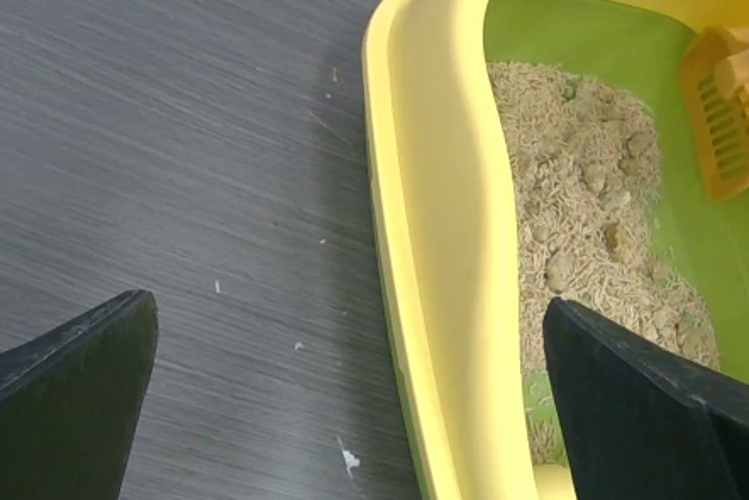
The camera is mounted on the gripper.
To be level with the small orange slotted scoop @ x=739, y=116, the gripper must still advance 23 cm.
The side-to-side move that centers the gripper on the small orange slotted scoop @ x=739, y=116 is 24 cm right.
